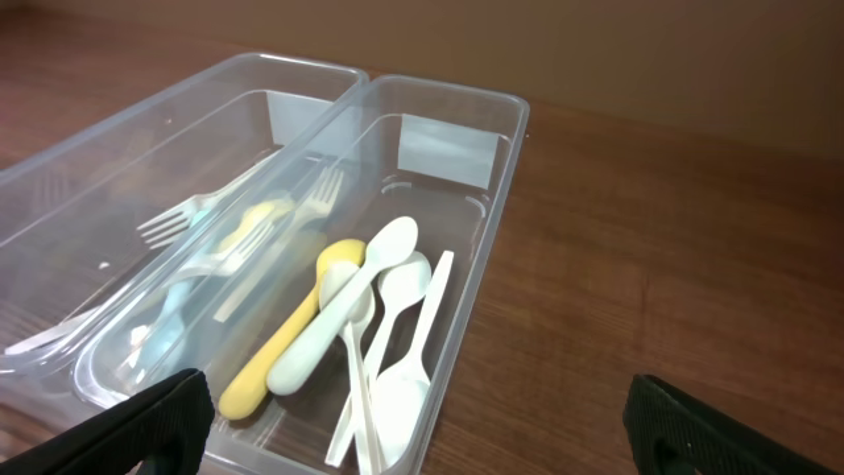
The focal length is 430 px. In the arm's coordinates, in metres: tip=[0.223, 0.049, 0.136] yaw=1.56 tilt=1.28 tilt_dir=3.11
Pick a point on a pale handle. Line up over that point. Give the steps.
Pale handle: pixel (292, 370)
Going straight down, the gripper lands: below the picture
Offset right in the picture ≈ -0.063 m
Offset up in the picture ≈ 0.083 m
Picture right, in the arm's axes = (cos(yaw), sin(yaw)) = (cos(1.56), sin(1.56)) = (0.011, 1.000)
Picture up, in the arm's axes = (-sin(yaw), cos(yaw)) = (-1.000, 0.011)
Move = offset right × picture right + offset up × picture up = -0.063 × (0.011, 1.000) + 0.083 × (-1.000, 0.011) = (-0.084, -0.062) m
Target = tip + move = (0.223, 0.049) + (-0.084, -0.062) = (0.139, -0.013) m
Distance to move = √((-0.084)² + (-0.062)²) = 0.104 m
Already lined up (within 0.02 m)? 0.104 ≥ 0.02, so no
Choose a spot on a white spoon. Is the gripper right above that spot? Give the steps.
White spoon: pixel (391, 246)
Going straight down, the gripper lands: below the picture
Offset right in the picture ≈ -0.012 m
Offset up in the picture ≈ 0.185 m
Picture right, in the arm's axes = (cos(yaw), sin(yaw)) = (cos(1.56), sin(1.56)) = (0.011, 1.000)
Picture up, in the arm's axes = (-sin(yaw), cos(yaw)) = (-1.000, 0.011)
Move = offset right × picture right + offset up × picture up = -0.012 × (0.011, 1.000) + 0.185 × (-1.000, 0.011) = (-0.185, -0.010) m
Target = tip + move = (0.223, 0.049) + (-0.185, -0.010) = (0.038, 0.039) m
Distance to move = √((-0.185)² + (-0.010)²) = 0.185 m
Lined up (within 0.02 m)? 0.185 ≥ 0.02, so no
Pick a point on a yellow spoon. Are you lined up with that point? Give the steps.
Yellow spoon: pixel (244, 393)
Going straight down, the gripper lands: below the picture
Offset right in the picture ≈ -0.088 m
Offset up in the picture ≈ 0.071 m
Picture right, in the arm's axes = (cos(yaw), sin(yaw)) = (cos(1.56), sin(1.56)) = (0.011, 1.000)
Picture up, in the arm's axes = (-sin(yaw), cos(yaw)) = (-1.000, 0.011)
Move = offset right × picture right + offset up × picture up = -0.088 × (0.011, 1.000) + 0.071 × (-1.000, 0.011) = (-0.072, -0.087) m
Target = tip + move = (0.223, 0.049) + (-0.072, -0.087) = (0.151, -0.038) m
Distance to move = √((-0.072)² + (-0.087)²) = 0.113 m
Lined up (within 0.02 m)? 0.113 ≥ 0.02, so no
